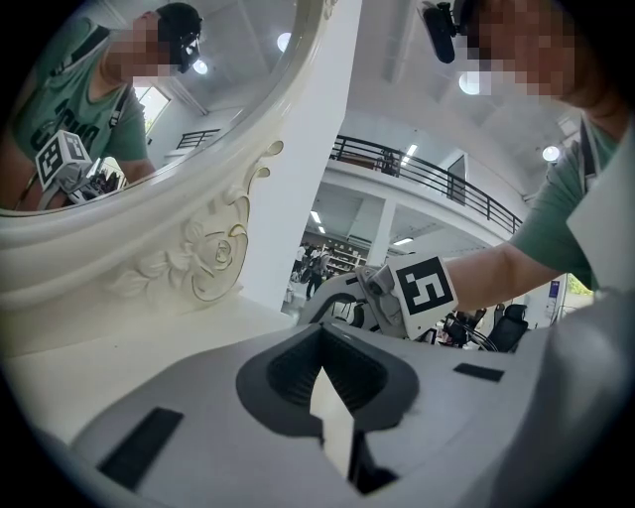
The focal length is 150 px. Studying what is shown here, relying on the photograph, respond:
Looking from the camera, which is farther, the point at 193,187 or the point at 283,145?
the point at 283,145

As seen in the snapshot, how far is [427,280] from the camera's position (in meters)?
0.139

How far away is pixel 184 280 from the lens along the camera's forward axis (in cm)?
14.6

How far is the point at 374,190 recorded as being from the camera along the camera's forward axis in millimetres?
2563

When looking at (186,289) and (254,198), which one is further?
(254,198)

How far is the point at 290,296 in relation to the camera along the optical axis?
275.3 centimetres

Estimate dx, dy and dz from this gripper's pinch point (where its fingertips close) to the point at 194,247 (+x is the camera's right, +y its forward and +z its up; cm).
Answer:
(-16.1, 4.4, 5.8)

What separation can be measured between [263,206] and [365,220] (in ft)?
13.086

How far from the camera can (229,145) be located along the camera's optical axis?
0.147m

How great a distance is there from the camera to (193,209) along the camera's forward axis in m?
0.137

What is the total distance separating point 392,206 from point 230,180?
281.6 centimetres

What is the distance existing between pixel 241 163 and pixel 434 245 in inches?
201.53

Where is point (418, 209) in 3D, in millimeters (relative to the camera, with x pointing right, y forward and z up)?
(1856, 2460, 783)

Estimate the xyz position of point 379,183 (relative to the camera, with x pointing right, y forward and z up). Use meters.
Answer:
(1.122, 2.536, 1.277)

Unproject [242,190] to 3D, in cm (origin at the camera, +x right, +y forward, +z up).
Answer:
(-11.8, 20.7, 9.3)

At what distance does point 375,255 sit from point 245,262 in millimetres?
2497

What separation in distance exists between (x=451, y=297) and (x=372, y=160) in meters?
3.519

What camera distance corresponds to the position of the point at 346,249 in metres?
6.219

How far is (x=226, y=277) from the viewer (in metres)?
0.228

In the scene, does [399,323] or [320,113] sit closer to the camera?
[399,323]

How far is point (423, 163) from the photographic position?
2.698 meters

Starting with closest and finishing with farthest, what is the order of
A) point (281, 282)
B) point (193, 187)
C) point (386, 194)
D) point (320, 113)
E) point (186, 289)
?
point (193, 187) < point (186, 289) < point (320, 113) < point (281, 282) < point (386, 194)

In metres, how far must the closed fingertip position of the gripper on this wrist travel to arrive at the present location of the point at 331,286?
0.078

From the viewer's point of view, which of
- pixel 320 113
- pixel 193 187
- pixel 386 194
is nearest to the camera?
pixel 193 187

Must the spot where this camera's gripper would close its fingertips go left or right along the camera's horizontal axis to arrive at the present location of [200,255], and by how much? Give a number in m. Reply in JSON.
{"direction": "left", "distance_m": 0.160}

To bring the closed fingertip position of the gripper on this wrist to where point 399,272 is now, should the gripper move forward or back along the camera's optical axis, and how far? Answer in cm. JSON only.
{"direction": "forward", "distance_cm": 4.1}

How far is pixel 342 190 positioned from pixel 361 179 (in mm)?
423
